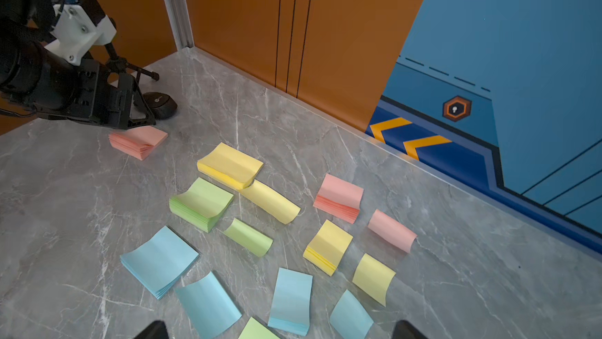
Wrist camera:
Suppose the pink page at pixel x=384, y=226 were carried across to the other side of the gripper. Would the gripper then be to the right of it, as the camera sees it?
yes

If the gripper's shell got scuffed by the pink page, which side, right or left in the camera's view, would the scuff most likely be on?
right

